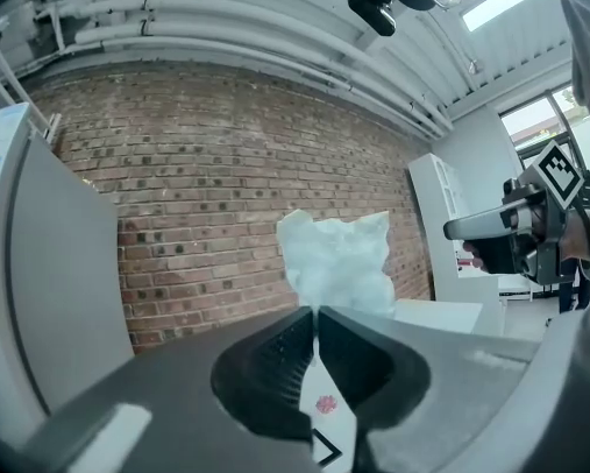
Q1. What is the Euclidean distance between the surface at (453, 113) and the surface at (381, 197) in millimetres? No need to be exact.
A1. 2142

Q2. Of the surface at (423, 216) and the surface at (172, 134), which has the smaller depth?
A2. surface at (172, 134)

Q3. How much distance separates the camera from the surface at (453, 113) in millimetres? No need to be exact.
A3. 1559

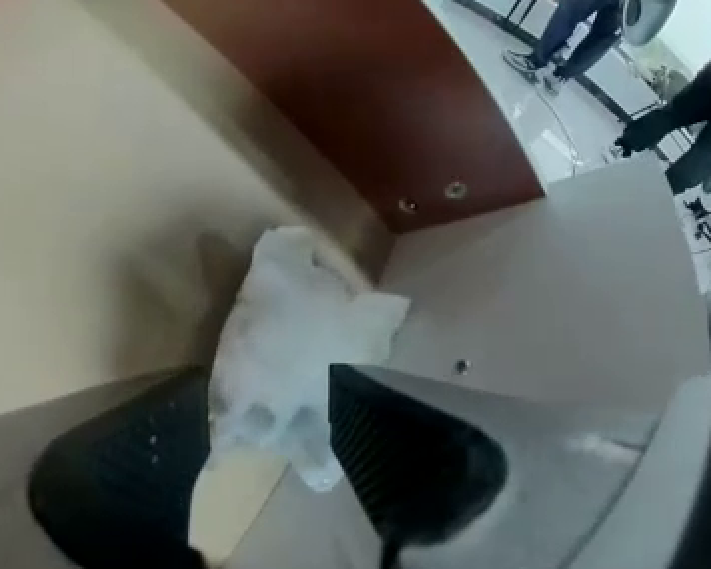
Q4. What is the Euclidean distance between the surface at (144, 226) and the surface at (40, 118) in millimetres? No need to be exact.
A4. 68

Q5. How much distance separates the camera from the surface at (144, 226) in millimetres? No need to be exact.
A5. 104

